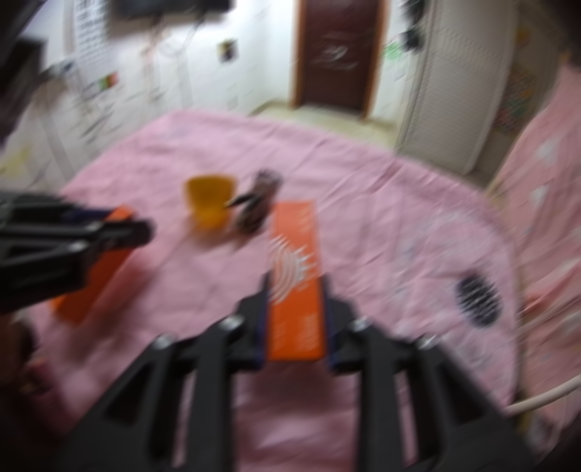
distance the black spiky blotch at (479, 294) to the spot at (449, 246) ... 0.053 meters
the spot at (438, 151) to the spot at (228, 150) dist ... 2.027 meters
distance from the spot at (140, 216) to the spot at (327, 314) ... 0.184 meters
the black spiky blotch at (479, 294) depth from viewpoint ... 0.134 meters
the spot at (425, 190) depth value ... 0.210 meters
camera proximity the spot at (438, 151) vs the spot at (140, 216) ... the spot at (140, 216)
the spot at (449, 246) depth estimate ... 0.166 meters
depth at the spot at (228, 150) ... 0.245 meters
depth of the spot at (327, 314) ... 0.088 meters
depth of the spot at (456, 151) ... 1.523 meters
